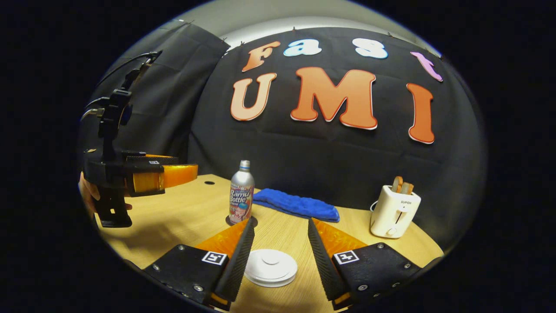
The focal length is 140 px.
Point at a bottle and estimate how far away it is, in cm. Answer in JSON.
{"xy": [242, 198], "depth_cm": 31.7}
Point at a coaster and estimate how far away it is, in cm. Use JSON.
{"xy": [229, 222], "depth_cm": 33.6}
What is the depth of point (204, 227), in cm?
28.3
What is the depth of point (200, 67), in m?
0.74
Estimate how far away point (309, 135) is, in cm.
55.8
